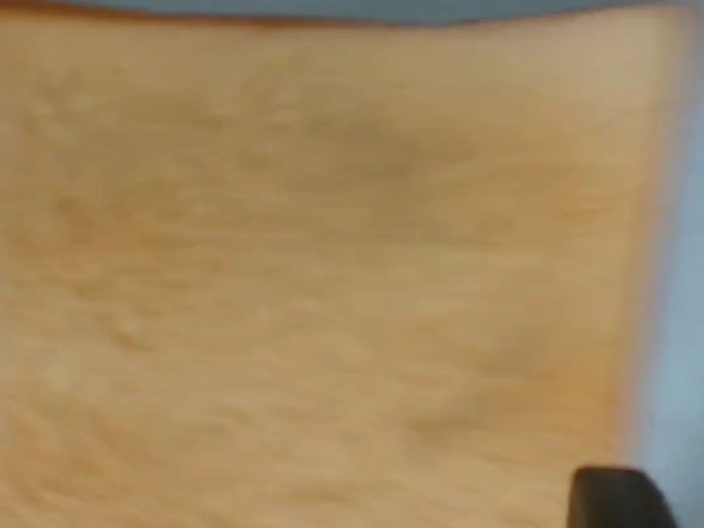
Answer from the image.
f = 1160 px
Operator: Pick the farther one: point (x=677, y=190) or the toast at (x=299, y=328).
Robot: Point (x=677, y=190)
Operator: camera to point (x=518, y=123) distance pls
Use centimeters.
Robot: 18.4 centimeters
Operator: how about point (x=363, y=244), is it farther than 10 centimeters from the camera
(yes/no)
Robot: Yes
